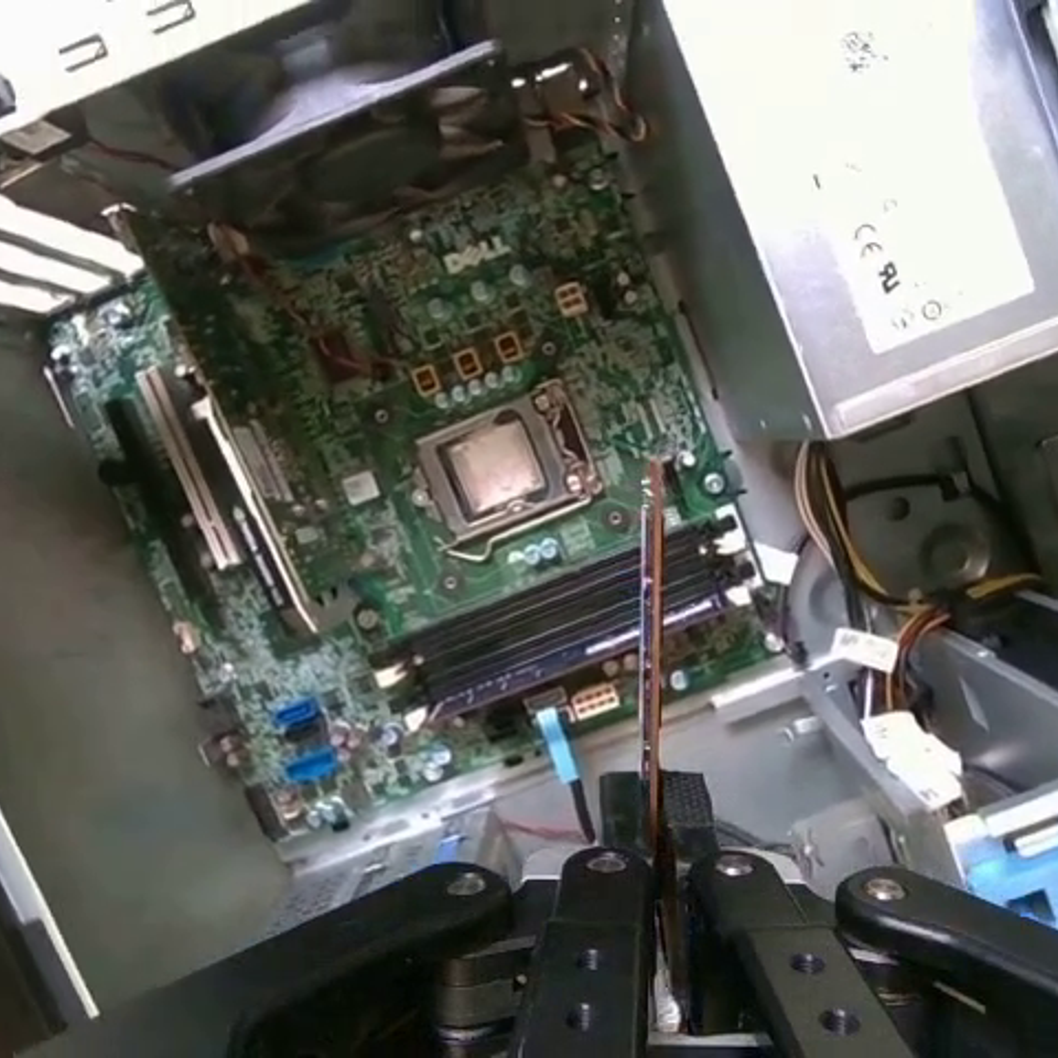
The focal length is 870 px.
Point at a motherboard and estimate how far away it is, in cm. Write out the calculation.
Location: (375, 450)
Edges: (143, 556), (684, 354)
Apparent span = √((684 − 143)² + (556 − 354)²) = 577 px
True span ≈ 24.5 cm
Distance from the camera = focal length × true span / apparent span = 870 × 24.5 / 577 = 36.9 cm
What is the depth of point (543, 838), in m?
0.399
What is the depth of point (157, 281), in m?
0.289
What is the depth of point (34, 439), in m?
0.339
